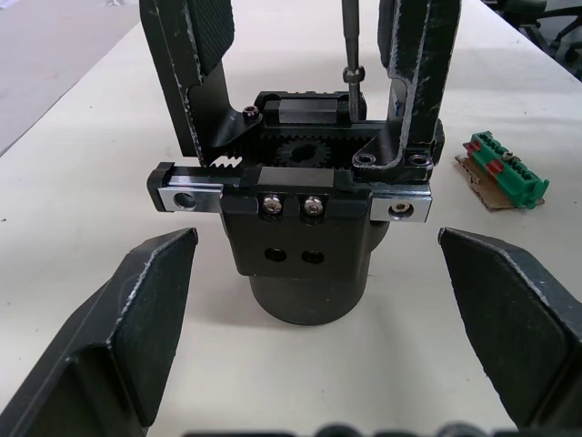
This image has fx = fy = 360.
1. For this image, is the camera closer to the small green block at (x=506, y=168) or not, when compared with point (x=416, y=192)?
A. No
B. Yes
A.
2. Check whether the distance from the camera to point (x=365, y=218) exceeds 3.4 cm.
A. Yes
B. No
A.
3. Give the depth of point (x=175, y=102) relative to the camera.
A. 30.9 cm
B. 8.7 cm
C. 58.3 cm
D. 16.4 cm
B.
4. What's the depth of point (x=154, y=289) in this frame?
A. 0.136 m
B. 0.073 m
B.
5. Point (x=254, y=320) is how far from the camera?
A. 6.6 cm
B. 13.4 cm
B.
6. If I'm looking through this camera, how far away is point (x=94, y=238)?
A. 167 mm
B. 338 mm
A.
